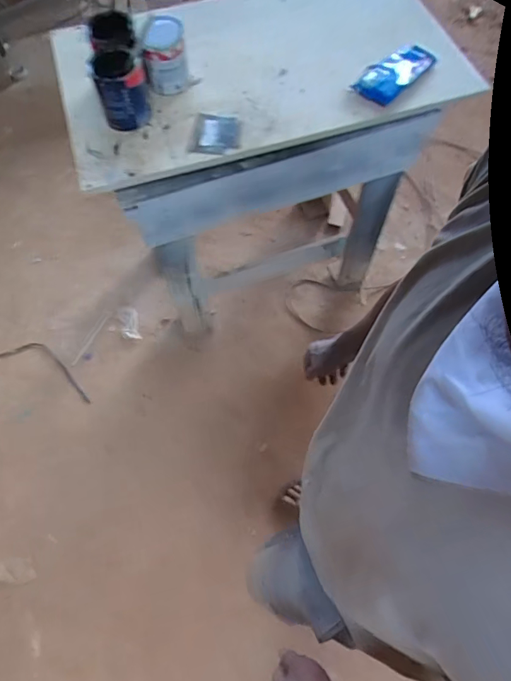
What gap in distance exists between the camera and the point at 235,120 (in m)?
1.011

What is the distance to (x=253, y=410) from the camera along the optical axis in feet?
4.983

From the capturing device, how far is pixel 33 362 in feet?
5.230

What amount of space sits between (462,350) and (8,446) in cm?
152.5

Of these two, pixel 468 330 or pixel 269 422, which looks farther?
pixel 269 422

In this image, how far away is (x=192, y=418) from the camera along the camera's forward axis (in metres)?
1.497

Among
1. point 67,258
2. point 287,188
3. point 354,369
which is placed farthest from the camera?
point 67,258

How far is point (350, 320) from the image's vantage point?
5.388 feet

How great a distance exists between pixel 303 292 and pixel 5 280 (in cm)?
112.1

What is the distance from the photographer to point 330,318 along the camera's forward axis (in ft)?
5.565

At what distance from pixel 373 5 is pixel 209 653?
1792 millimetres

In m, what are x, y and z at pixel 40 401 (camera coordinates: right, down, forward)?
(-0.715, 0.205, 1.498)

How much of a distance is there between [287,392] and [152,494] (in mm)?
549

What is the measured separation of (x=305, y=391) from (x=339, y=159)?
2.530 ft

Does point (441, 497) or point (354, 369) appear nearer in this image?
point (441, 497)

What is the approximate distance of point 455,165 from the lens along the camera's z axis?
1.937 meters

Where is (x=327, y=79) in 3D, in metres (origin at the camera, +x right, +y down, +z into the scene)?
(0.180, -0.650, 1.119)

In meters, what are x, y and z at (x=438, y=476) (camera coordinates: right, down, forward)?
(0.104, 0.077, 0.256)

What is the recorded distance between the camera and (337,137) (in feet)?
3.357

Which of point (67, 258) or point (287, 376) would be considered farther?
point (67, 258)

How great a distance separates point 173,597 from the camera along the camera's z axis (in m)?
1.313

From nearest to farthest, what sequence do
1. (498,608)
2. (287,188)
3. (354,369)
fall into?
1. (498,608)
2. (354,369)
3. (287,188)

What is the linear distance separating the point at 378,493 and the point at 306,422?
117.7 centimetres
